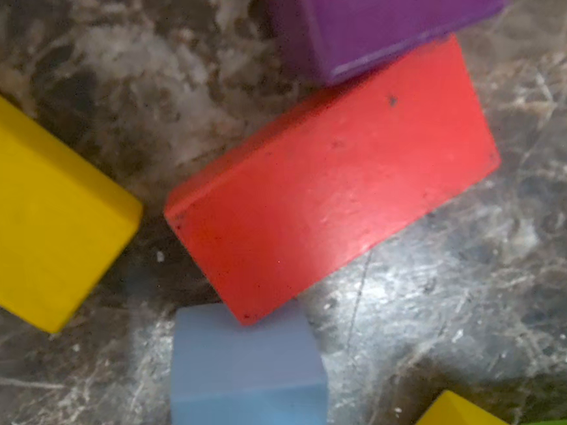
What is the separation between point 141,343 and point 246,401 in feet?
0.12

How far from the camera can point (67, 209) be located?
0.08 metres

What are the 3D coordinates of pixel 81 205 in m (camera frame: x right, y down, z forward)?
(-0.037, -0.001, 0.077)

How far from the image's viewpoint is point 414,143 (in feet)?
0.28

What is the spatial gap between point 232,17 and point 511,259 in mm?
88

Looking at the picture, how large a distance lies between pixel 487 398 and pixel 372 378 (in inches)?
1.45

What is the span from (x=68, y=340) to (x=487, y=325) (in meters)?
0.11

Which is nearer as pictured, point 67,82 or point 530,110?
point 67,82

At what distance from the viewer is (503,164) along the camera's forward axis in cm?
10.7

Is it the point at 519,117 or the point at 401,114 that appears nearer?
the point at 401,114

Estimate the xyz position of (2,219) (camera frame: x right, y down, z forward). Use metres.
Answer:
(-0.051, 0.001, 0.075)

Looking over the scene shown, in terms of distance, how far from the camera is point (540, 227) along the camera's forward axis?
0.375ft

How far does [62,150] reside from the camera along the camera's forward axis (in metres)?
0.08

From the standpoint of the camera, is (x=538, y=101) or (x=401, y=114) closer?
(x=401, y=114)

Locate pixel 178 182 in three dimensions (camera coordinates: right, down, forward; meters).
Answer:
(-0.023, -0.006, 0.093)

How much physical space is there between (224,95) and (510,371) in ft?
0.35

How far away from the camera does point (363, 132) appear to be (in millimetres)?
82

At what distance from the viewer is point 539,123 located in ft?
0.34

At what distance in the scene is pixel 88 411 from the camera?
10.8 cm

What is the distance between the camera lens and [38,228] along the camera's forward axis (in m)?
0.08
